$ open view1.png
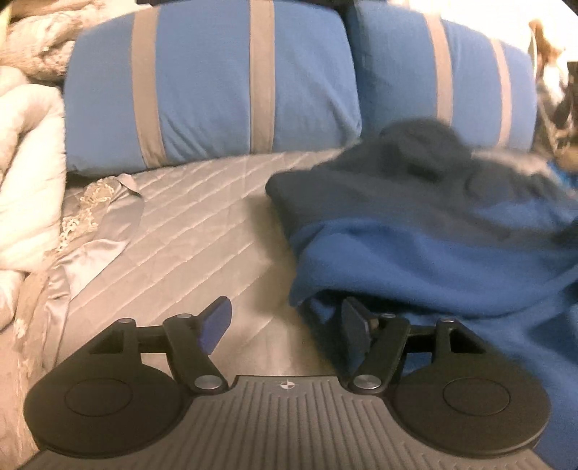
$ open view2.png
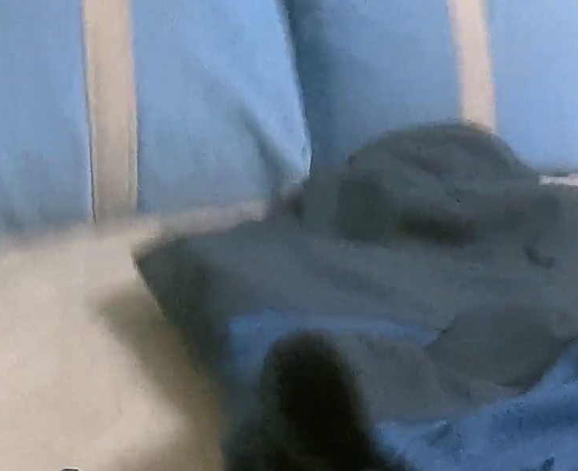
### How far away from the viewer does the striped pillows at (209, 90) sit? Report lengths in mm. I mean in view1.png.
approximately 365 millimetres

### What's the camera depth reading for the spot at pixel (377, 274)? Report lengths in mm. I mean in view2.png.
approximately 365 millimetres

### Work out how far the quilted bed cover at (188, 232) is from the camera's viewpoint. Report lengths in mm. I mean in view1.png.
approximately 321 millimetres

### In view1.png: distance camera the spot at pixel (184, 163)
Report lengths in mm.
approximately 442 millimetres

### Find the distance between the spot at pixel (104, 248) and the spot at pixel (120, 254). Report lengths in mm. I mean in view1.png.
approximately 28 millimetres

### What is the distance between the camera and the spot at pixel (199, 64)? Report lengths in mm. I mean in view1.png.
approximately 342 millimetres

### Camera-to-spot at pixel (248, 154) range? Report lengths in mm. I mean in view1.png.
approximately 460 millimetres

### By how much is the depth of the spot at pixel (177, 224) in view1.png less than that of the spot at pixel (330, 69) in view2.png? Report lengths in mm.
241 millimetres

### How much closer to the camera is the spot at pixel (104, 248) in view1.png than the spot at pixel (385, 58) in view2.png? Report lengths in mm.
287 millimetres

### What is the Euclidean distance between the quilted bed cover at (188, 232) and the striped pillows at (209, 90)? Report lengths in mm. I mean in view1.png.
approximately 231 millimetres

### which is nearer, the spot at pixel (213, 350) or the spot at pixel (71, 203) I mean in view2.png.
the spot at pixel (213, 350)

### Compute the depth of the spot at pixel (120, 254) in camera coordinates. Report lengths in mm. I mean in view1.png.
approximately 292 millimetres

